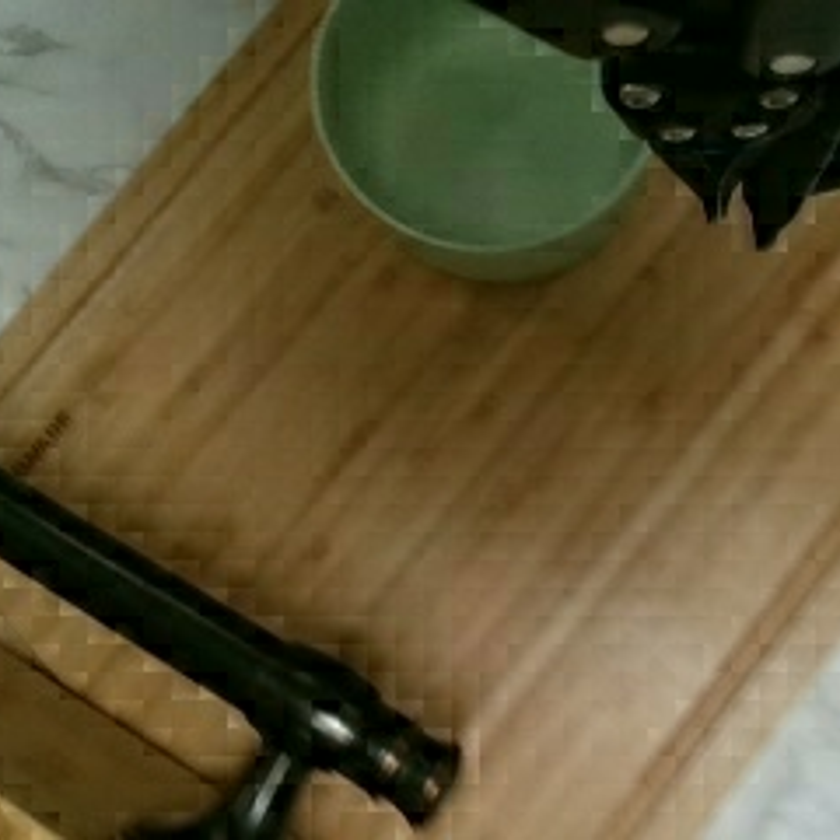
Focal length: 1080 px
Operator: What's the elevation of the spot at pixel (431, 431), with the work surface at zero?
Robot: It's 0.6 inches up.
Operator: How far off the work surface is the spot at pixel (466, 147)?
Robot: It's 0.8 inches up.
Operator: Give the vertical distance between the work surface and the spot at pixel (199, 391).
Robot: Its height is 0.6 inches.
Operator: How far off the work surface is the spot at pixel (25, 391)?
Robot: It's 0.7 inches up.
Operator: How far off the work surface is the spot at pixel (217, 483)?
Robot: It's 0.6 inches up.
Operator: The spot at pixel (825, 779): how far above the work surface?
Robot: It's 0.0 inches up.
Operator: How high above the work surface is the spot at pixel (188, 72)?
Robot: It's 0.0 inches up.
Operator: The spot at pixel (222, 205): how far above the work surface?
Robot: Its height is 0.7 inches.
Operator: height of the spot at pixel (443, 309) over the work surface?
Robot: It's 0.6 inches up.
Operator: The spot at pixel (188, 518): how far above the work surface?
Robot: Its height is 0.6 inches.
